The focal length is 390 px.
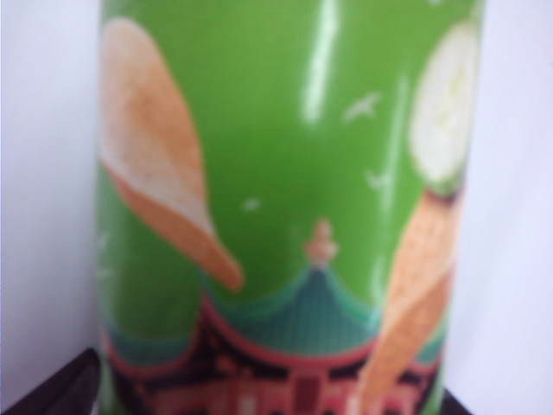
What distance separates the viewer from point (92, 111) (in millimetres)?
99

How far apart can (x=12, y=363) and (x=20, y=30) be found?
3.28 inches

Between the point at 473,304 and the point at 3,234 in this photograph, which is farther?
the point at 473,304

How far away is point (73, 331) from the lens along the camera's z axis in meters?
0.103

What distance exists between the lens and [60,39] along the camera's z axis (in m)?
0.096

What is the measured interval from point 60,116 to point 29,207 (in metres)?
0.024

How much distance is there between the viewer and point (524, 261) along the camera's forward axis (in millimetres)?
127

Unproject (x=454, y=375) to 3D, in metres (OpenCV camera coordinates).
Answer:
(0.054, 0.053, 0.125)

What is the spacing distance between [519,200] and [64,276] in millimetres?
134

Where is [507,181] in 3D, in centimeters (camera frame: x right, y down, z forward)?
(7.0, -0.8, 12.3)

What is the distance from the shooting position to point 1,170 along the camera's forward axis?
0.315 feet

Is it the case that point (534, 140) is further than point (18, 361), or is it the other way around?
point (534, 140)

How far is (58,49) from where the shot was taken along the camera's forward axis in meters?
0.096

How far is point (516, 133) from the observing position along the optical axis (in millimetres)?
122

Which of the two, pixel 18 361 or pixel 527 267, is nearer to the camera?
pixel 18 361

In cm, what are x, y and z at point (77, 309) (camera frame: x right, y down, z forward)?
(-5.4, 2.6, 10.2)

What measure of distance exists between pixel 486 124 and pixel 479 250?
0.127 ft

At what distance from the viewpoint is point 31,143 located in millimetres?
97

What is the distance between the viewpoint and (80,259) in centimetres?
10.1

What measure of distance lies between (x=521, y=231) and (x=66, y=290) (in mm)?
134

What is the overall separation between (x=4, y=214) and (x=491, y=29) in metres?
0.143
